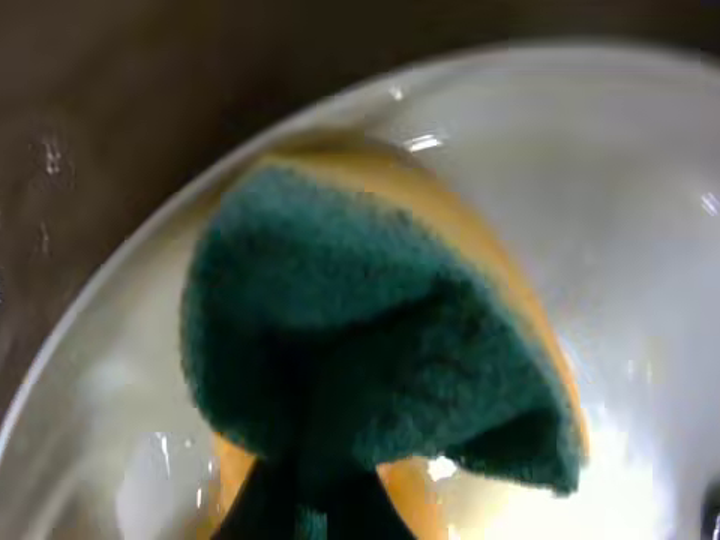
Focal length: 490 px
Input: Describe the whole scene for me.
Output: A green and yellow-orange sponge is pressed against a shiny, pale round dish, held from the bottom of the frame by a dark gripper. The dish looks wet or glossy, with bright reflections on it. The surface around it is dark brown, and the image is fairly blurry.
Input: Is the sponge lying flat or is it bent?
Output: It's bent, pinched in the middle by the gripper.
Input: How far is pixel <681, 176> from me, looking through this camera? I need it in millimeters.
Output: approx. 100 millimeters
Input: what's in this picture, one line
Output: A close-up, blurry view of a two-tone sponge held by a dark gripper over a shiny, light-coloured round dish.
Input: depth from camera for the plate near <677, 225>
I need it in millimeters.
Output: approx. 104 millimeters
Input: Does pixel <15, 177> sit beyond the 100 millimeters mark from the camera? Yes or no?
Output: no
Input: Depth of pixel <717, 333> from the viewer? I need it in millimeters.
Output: approx. 115 millimeters
